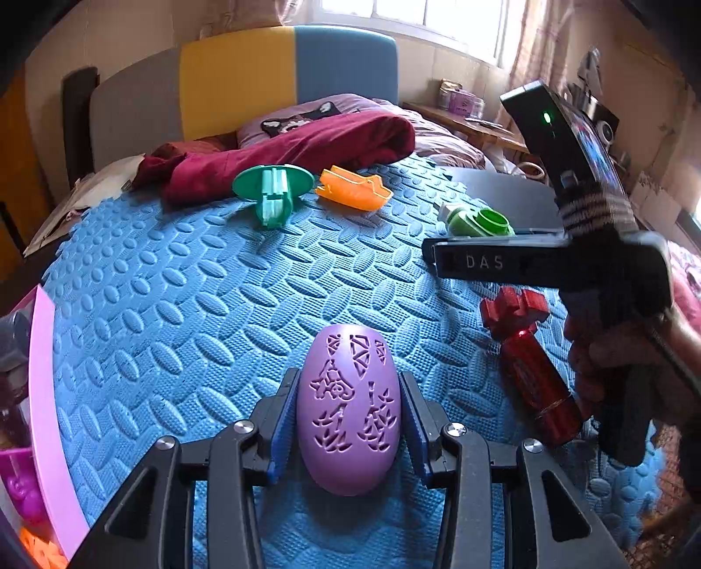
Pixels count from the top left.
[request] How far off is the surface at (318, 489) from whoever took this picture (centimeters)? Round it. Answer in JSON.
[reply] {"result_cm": 10}
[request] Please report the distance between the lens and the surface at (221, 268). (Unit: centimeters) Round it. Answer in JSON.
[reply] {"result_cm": 18}
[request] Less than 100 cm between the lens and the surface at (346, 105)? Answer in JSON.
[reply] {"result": true}
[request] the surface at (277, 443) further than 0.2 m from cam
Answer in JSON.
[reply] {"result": false}
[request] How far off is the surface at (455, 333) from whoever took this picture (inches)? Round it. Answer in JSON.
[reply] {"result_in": 6}
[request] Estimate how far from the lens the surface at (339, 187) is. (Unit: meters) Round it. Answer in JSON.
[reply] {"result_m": 0.23}
